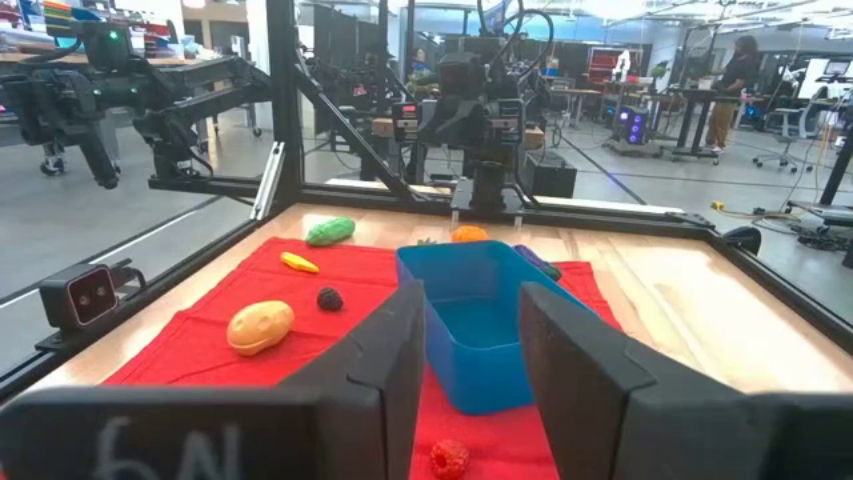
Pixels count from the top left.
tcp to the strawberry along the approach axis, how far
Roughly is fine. around 115 millimetres
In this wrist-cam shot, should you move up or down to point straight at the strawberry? down
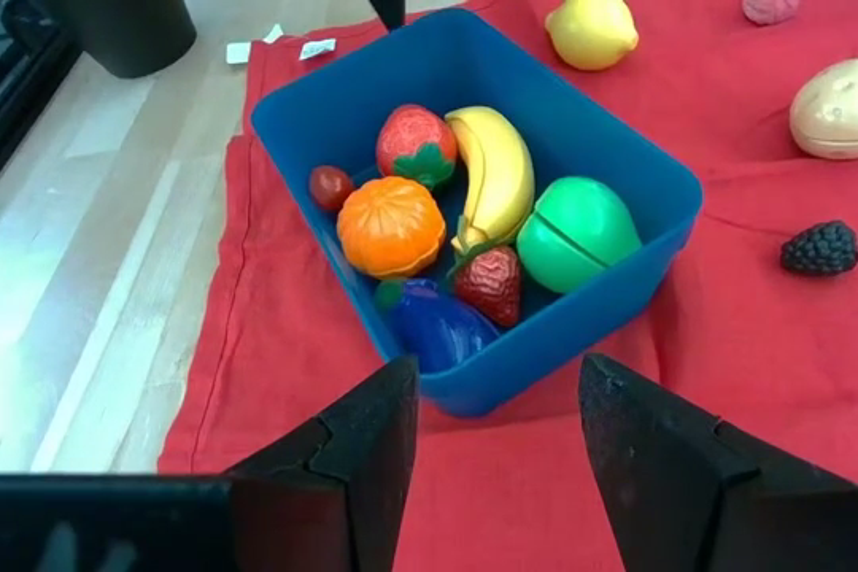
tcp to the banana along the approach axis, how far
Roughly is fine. around 170 millimetres
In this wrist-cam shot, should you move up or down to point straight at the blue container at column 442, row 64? up
